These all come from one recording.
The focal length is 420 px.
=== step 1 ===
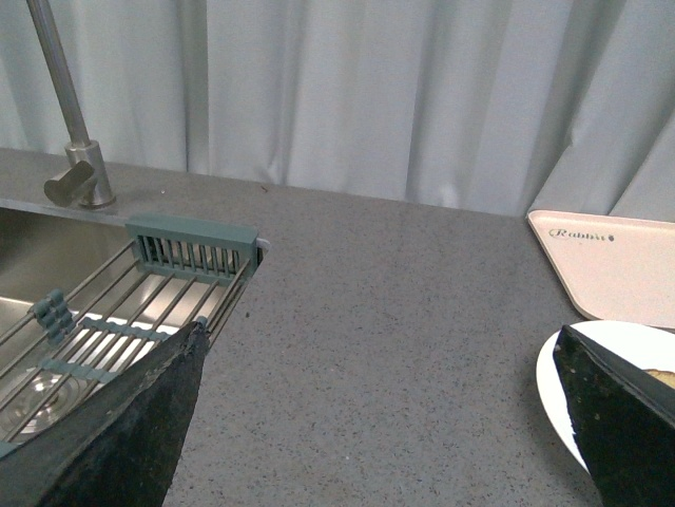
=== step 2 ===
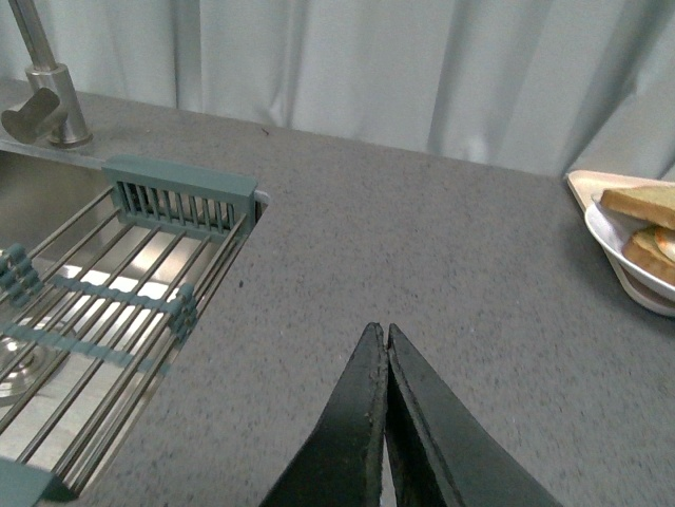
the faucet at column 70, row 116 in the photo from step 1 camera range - 55 cm
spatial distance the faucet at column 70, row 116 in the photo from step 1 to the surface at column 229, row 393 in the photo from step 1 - 44 cm
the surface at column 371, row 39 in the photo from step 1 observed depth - 57 cm
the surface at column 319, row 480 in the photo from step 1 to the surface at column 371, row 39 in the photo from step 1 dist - 54 cm
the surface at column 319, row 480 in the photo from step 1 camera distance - 31 cm
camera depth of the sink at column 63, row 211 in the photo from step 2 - 51 cm
